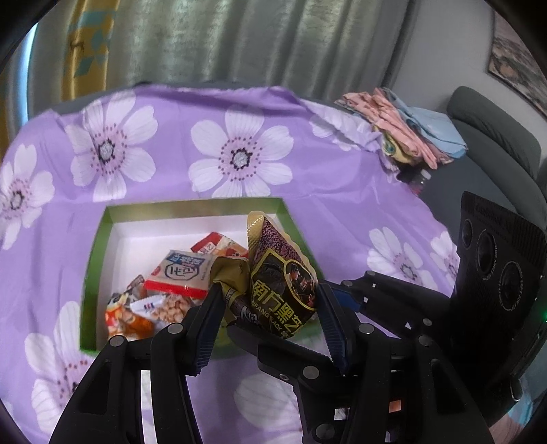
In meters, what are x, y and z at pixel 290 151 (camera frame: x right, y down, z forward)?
(0.043, -0.188, 0.456)

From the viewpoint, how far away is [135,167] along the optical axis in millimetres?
354

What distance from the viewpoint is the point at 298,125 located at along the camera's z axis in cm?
45.0

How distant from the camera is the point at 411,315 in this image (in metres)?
0.100

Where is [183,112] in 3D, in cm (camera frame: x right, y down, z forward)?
(-17.9, -24.6, 34.9)

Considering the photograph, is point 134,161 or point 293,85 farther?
point 293,85

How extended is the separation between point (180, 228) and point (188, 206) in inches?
1.81

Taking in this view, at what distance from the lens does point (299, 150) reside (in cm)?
45.9

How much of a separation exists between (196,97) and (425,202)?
0.723m

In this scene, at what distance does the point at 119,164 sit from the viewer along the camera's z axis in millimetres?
330

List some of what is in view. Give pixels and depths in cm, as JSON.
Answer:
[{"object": "purple floral cloth", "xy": [239, 157], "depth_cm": 43.7}, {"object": "green box", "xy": [94, 273], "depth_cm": 17.4}]

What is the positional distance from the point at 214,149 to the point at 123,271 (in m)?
0.300

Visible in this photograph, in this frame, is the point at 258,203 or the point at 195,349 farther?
the point at 258,203

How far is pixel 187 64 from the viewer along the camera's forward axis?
0.557m

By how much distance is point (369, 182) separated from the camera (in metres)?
0.550

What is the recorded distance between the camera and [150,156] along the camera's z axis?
1.174 feet

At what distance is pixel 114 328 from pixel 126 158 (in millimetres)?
333
